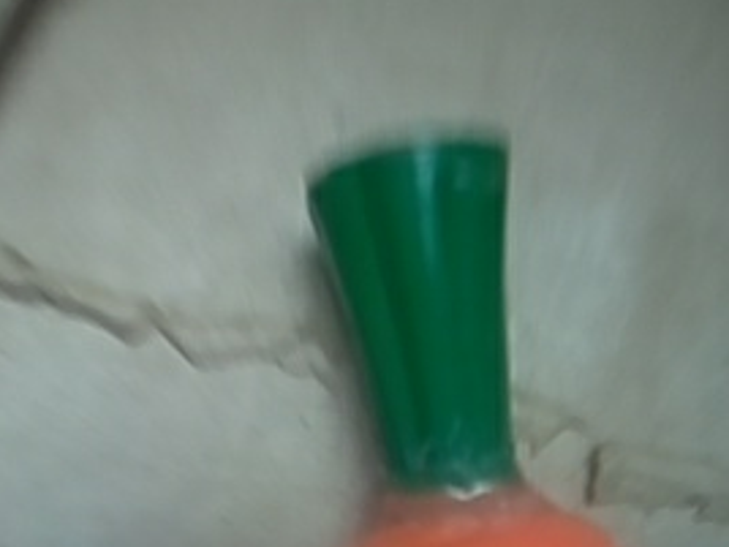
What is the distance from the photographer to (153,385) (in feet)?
0.300

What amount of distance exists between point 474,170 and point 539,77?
28 millimetres

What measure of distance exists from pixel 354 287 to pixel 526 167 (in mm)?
29

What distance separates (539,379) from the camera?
97 mm

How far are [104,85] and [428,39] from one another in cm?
3.5

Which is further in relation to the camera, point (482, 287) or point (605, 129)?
point (605, 129)

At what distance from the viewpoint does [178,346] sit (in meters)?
0.093

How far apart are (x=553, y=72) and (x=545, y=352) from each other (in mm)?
31

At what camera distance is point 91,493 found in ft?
0.288

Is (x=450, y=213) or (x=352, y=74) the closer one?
(x=450, y=213)

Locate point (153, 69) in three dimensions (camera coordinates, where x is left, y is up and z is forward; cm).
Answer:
(2.3, 2.2, 10.0)

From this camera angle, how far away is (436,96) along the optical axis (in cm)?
10.3

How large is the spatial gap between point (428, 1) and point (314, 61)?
0.014m

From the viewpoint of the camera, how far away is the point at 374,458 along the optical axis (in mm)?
93

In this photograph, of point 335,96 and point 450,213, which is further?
point 335,96

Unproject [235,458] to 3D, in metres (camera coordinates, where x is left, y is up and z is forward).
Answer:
(0.013, -0.019, 0.091)

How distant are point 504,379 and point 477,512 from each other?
13mm

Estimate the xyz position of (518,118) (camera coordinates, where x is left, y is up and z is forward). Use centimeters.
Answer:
(-1.6, 1.6, 10.4)

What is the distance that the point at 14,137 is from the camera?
0.313ft

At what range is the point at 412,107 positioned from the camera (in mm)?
103

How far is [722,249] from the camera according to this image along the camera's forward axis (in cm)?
10.3
